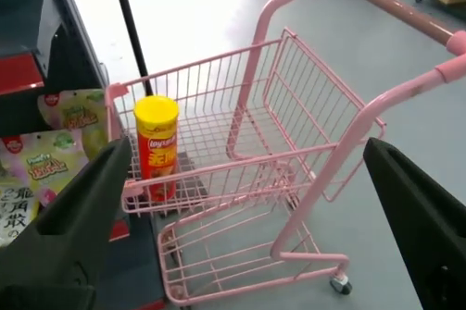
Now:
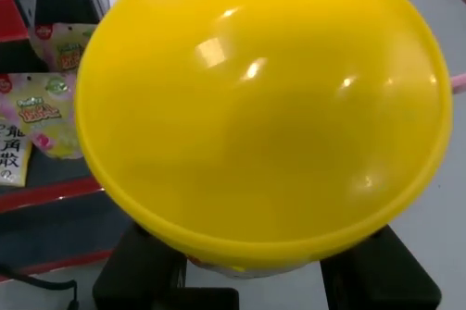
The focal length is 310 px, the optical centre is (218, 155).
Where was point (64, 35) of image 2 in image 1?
[69, 100]
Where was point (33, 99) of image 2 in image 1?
[42, 155]
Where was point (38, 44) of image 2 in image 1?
[46, 110]
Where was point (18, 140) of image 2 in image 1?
[26, 201]
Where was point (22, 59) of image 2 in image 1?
[31, 127]
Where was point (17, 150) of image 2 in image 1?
[24, 210]
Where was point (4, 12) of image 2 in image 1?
[23, 67]
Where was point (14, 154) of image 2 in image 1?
[22, 214]
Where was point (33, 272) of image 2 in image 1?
out of view
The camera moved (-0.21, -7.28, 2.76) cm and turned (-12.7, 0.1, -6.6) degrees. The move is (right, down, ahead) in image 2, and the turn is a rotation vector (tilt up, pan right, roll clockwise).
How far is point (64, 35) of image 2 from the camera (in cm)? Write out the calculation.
Same point in image 1: (69, 100)
Lens distortion: small
Without the rotation = (69, 100) rotated by (12.7, -0.1, 6.6) degrees = (69, 6)
Parallax in y = 6 - 35 = -29 px
Pixels from centre = 6 - 155 = -149 px
Depth = (focal length * move down - pixels from centre * move ahead) / parallax = (310 * (-7.28) - (-149) * 2.76) / (-29) = (-2256.8 - (-411.24)) / (-29) = -1845.56 / (-29) = 63.6 cm
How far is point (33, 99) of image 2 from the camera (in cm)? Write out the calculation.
Same point in image 1: (42, 155)
Lens distortion: small
Without the rotation = (42, 155) rotated by (12.7, -0.1, 6.6) degrees = (41, 64)
Parallax in y = 64 - 99 = -35 px
Pixels from centre = 64 - 155 = -91 px
Depth = (focal length * move down - pixels from centre * move ahead) / parallax = (310 * (-7.28) - (-91) * 2.76) / (-35) = (-2256.8 - (-251.16)) / (-35) = -2005.64 / (-35) = 57.3 cm
